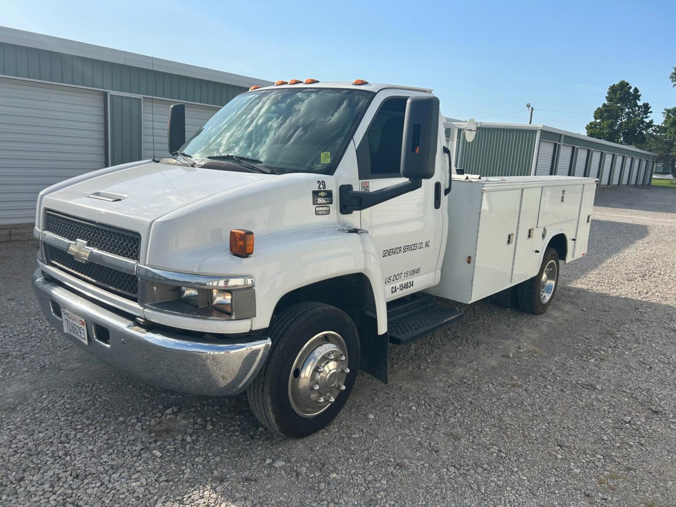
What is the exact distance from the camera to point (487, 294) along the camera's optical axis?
503 cm

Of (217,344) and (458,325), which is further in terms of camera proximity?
(458,325)

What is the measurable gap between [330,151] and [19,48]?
325 inches

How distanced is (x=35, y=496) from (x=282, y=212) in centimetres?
205

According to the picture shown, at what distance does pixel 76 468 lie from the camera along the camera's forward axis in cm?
297

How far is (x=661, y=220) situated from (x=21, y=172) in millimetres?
21004

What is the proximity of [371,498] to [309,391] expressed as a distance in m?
0.74

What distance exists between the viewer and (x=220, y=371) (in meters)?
2.77

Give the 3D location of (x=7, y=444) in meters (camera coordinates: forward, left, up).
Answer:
(3.16, 2.06, -1.19)

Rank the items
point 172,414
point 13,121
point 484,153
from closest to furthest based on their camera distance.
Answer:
point 172,414, point 13,121, point 484,153

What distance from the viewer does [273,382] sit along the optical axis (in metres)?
3.05

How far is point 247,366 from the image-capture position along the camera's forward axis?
9.32ft

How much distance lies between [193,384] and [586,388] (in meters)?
3.47

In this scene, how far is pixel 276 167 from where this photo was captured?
3506 mm

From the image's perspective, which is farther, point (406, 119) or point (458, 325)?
point (458, 325)

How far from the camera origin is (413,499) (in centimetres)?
292

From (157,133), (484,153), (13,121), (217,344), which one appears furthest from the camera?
(484,153)

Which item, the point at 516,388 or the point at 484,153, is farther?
the point at 484,153

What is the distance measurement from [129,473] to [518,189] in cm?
425

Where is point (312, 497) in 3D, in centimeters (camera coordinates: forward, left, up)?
(288, 15, -139)

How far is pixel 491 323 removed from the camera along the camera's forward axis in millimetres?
6086

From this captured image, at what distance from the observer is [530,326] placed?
605 cm

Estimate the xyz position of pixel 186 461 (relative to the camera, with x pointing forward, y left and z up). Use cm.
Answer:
(312, 93, -128)
